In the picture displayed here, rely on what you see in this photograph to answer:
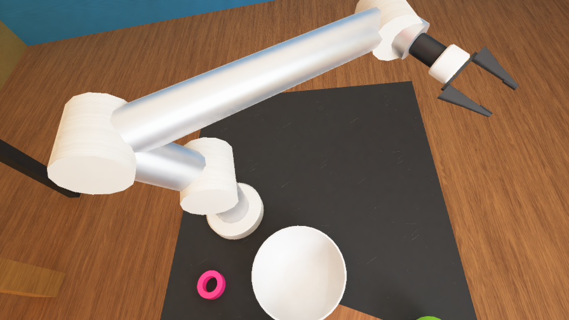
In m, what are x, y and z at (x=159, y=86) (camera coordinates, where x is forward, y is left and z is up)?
(2.084, 0.882, 0.519)

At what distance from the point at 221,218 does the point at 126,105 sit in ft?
1.030

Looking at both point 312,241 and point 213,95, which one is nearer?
point 213,95

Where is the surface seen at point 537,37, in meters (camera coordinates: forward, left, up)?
(1.790, -1.537, 0.742)

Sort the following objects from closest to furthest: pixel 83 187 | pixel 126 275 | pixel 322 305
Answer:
1. pixel 83 187
2. pixel 322 305
3. pixel 126 275

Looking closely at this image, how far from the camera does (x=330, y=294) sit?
56.1 cm

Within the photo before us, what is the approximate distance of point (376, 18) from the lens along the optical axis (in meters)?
0.541

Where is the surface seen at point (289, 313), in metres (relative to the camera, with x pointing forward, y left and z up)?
(0.552, -0.010, -0.287)

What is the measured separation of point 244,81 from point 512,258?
135.0 centimetres

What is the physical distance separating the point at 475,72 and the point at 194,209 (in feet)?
6.078

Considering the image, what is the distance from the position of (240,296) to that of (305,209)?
23.0 centimetres

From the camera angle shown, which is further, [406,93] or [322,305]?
[406,93]

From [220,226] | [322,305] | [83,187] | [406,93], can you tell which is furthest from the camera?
[406,93]

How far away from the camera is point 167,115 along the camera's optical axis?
0.418m

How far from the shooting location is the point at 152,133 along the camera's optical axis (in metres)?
0.415

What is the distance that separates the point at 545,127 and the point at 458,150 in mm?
445

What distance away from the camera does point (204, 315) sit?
0.599 m

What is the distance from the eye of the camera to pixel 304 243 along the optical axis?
620mm

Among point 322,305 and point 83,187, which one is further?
point 322,305

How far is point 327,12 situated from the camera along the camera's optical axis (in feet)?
7.324

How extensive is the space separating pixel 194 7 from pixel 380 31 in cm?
233.8

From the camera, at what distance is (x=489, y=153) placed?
1454 mm

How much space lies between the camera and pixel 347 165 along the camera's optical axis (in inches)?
28.57
